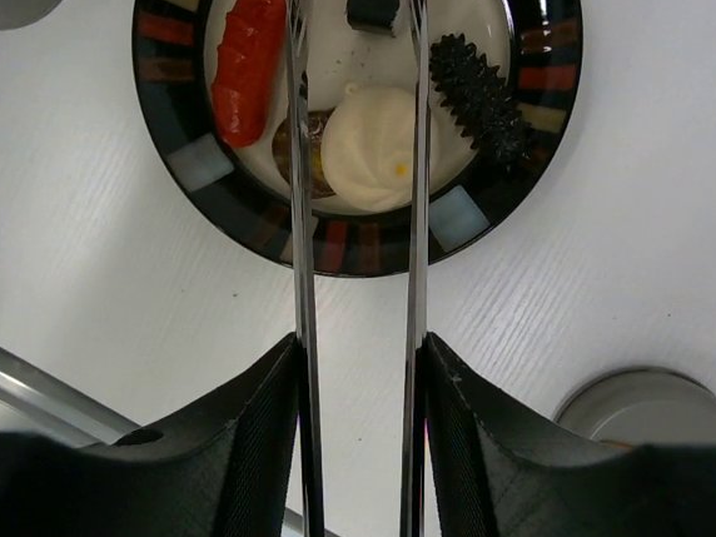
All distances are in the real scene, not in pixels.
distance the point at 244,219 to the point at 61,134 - 5.0 inches.
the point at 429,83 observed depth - 10.0 inches.
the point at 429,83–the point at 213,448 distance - 9.1 inches.
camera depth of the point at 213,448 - 2.6 inches.
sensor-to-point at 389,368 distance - 11.4 inches.
